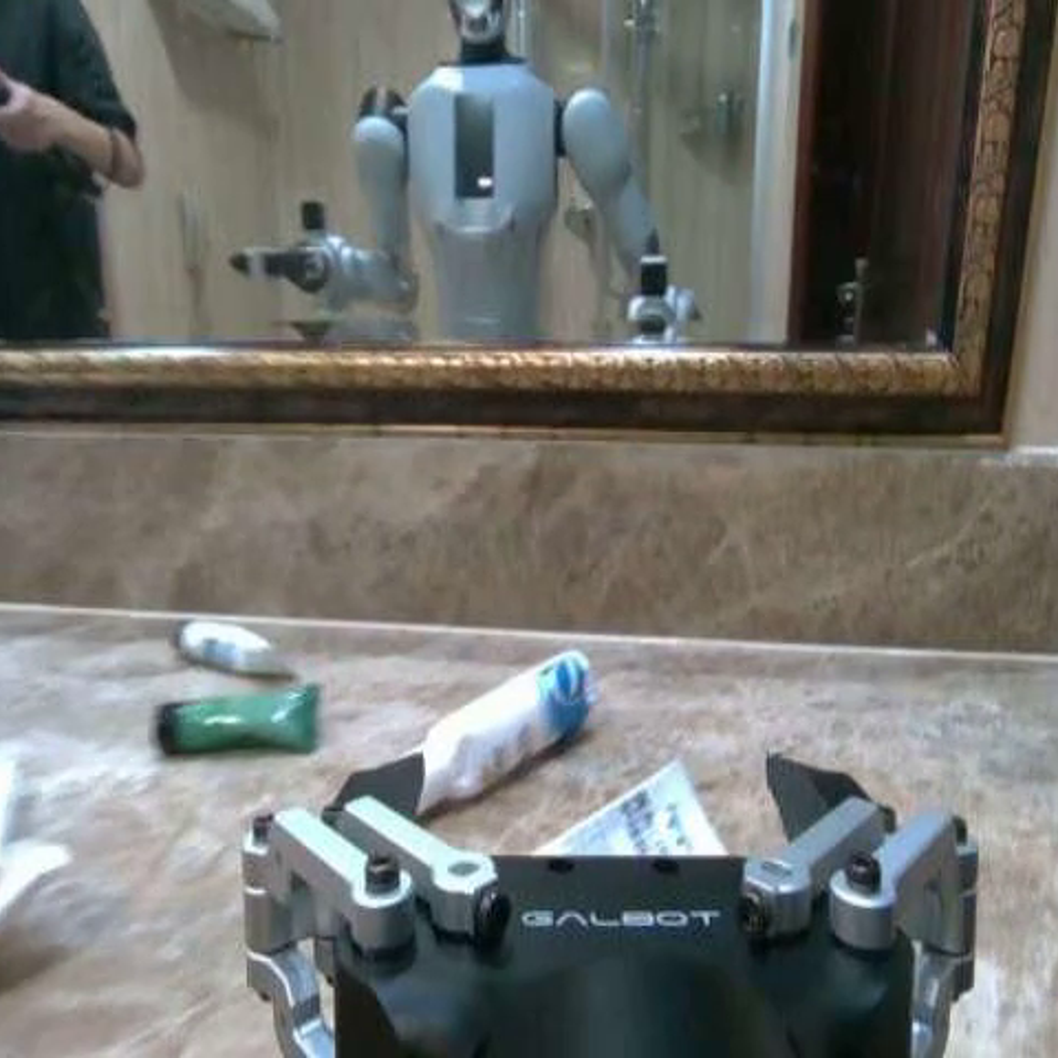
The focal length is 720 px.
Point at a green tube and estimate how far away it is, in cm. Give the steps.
Position in the image: (256, 721)
Endpoints: (155, 721), (315, 718)
Size in pixels = sqrt((315 - 155)^2 + (721 - 718)^2) = 160 px
Physical size: about 9.8 cm
Distance = focal length * physical size / size in pixels = 720 * 9.8 / 160 = 44.1 cm
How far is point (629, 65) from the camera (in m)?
2.89
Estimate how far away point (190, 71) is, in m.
2.54
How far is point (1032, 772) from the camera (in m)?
0.44
